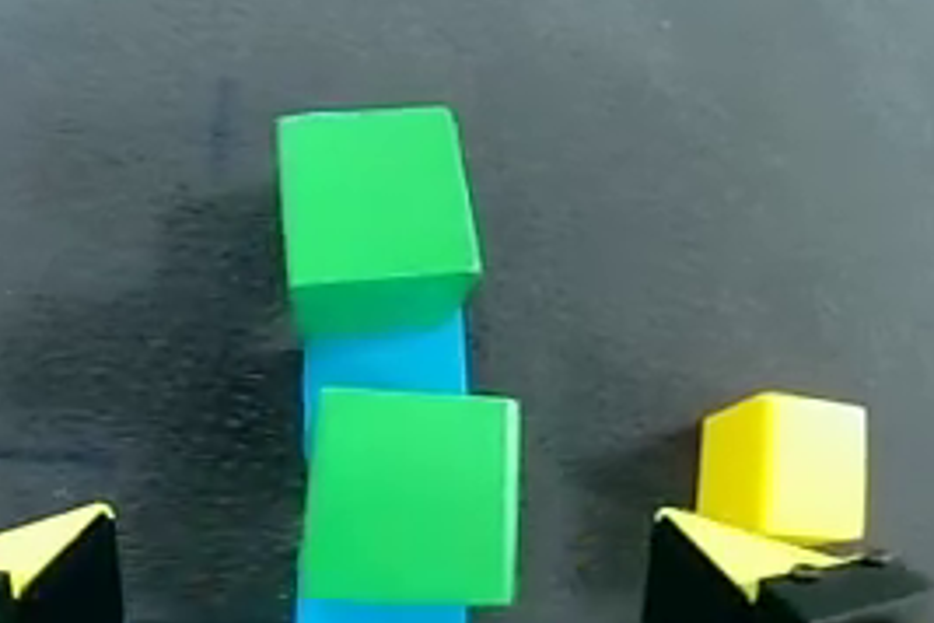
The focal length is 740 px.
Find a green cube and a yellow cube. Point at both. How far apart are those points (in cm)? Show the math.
Green cube: at (411, 477), depth ≈ 10.1 cm
Yellow cube: at (785, 460), depth ≈ 13.4 cm
Offset in the image plane ≈ 8.2 cm
Depth offset = 13.4 − 10.1 = 3.3 cm
Total distance = √(offset in the image plane² + depth offset²) = √(8.2² + 3.3²) = 8.8 cm
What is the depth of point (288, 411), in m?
0.162
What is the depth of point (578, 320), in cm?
17.6
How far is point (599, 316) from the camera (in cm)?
17.7
